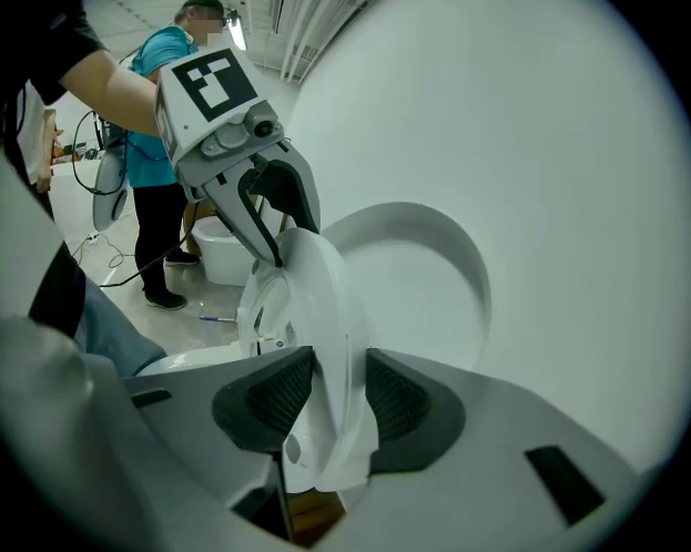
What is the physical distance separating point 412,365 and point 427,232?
6.78 inches

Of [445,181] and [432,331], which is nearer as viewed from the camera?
[432,331]

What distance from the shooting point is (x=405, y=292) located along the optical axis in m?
0.214

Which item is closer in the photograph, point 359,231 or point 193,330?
point 359,231

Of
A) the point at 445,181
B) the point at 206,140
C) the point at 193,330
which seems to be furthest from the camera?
the point at 193,330

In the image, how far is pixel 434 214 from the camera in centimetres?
17.6

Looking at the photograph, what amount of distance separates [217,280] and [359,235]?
1.274 meters

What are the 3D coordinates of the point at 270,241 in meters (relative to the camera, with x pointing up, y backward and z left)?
(0.032, -0.144, 0.069)

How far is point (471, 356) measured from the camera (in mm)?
140

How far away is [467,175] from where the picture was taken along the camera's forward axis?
0.616 ft

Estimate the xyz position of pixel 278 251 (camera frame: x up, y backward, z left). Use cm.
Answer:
(2.5, -16.4, 6.8)

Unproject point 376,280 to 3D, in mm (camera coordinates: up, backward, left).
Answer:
(-8, -251, -47)

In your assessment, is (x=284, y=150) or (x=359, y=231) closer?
(x=284, y=150)

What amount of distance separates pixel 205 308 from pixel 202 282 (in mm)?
265

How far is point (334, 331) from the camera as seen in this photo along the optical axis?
10.9 centimetres

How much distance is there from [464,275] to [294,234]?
0.596 ft

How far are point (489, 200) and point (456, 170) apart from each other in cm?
7.5

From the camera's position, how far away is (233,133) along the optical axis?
0.300 feet

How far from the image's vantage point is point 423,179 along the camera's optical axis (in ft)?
0.832

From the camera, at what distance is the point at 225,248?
91.5 cm

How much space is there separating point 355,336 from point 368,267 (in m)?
0.169

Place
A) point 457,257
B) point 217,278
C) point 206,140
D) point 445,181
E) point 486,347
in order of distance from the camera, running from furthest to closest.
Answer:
point 217,278 > point 445,181 > point 457,257 > point 486,347 > point 206,140

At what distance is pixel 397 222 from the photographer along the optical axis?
0.232 m
